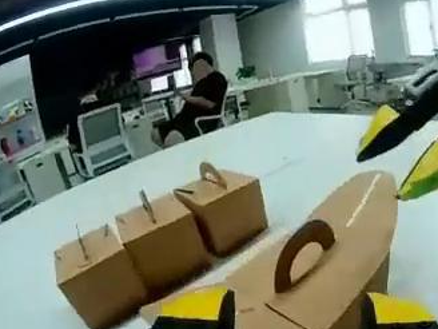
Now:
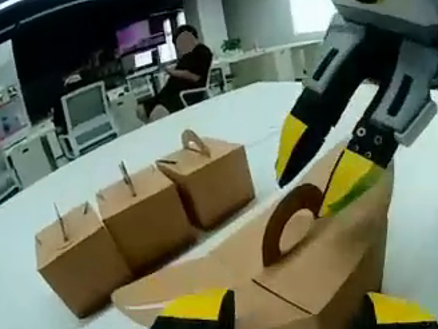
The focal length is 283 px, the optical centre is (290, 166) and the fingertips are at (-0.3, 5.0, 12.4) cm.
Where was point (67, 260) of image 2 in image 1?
[86, 277]
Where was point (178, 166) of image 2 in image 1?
[195, 196]
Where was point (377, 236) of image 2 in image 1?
[380, 265]
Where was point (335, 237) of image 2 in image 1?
[342, 266]
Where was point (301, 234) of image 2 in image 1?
[311, 264]
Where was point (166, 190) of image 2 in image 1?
[184, 218]
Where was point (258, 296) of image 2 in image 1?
[269, 318]
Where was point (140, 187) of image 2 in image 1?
[160, 214]
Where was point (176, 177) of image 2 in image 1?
[194, 206]
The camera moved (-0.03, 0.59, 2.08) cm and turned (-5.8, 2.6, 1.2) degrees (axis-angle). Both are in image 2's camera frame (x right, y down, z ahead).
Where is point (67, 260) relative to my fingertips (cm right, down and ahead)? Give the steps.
Same point in image 1: (86, 277)
Lens distortion: too large to triangulate
Depth by eye ≈ 21.2 cm
Right of the camera ≈ -23.1 cm
Down from the camera ≈ 9.7 cm
From the fingertips = (right, down, depth) - fingertips = (-23.1, 9.7, 21.2) - (-0.3, 5.0, 12.4) = (-22.8, 4.7, 8.8) cm
If I closed now, would that point be between the fingertips? no
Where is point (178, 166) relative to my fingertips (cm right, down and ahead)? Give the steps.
Same point in image 1: (195, 196)
Lens distortion: small
Without the rotation = (195, 196) rotated by (5.8, -2.6, -1.2) degrees = (181, 170)
Parallax in y = 170 - 166 = 4 px, too small to triangulate
Depth by eye ≈ 33.8 cm
Right of the camera ≈ -14.2 cm
Down from the camera ≈ 0.0 cm
From the fingertips = (right, down, depth) - fingertips = (-14.2, 0.0, 33.8) - (-0.3, 5.0, 12.4) = (-13.9, -5.0, 21.4) cm
If I closed now, would that point be between the fingertips? no
